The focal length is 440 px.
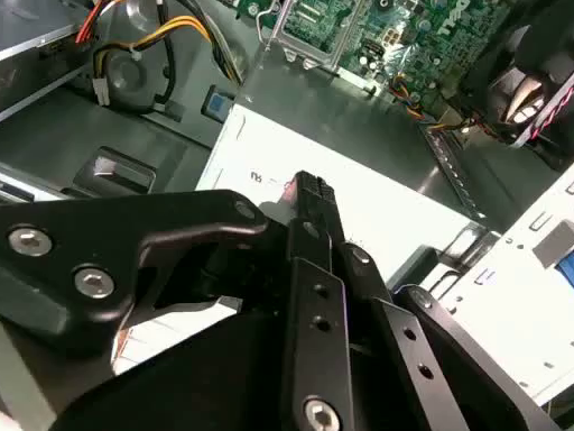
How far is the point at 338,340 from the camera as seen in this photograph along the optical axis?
0.081 meters

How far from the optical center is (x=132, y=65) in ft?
1.105

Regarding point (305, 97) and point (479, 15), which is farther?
point (479, 15)

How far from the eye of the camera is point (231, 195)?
0.118 m

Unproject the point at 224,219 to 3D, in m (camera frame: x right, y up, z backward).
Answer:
(-0.015, -0.001, -0.107)

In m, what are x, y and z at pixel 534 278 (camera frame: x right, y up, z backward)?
(0.245, -0.063, -0.440)

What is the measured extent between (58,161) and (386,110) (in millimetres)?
220

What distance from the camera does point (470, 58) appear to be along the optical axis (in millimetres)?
316

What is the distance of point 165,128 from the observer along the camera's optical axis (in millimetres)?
360

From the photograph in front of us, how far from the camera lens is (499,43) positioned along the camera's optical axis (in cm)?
25.8

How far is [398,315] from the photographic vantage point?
0.098m

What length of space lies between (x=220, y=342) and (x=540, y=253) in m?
0.389

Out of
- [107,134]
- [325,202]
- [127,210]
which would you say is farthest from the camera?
[107,134]

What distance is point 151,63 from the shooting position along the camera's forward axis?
0.336 m

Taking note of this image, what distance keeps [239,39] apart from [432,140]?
156 mm

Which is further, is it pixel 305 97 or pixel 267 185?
pixel 305 97

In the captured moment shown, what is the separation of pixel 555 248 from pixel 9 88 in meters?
0.413

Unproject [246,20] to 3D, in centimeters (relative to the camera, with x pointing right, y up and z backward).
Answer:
(-2.9, 13.8, -31.6)

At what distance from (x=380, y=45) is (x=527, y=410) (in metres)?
0.272

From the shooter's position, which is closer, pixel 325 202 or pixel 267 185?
pixel 325 202

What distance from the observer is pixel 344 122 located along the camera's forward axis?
247 millimetres

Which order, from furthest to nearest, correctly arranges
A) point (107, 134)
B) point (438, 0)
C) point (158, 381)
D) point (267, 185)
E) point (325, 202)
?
1. point (107, 134)
2. point (438, 0)
3. point (267, 185)
4. point (325, 202)
5. point (158, 381)

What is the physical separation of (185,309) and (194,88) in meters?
0.272
